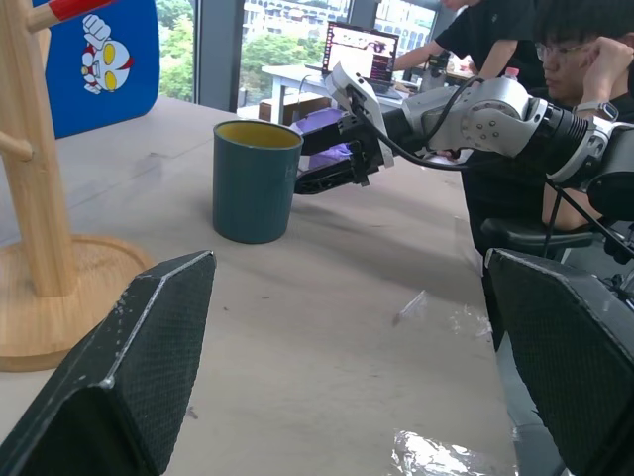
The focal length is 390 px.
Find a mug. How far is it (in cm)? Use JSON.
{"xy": [253, 182], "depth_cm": 31.3}
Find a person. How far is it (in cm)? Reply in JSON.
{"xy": [555, 51], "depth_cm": 81.4}
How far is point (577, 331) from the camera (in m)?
0.067
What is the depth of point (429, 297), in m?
0.327
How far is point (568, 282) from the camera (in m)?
0.072
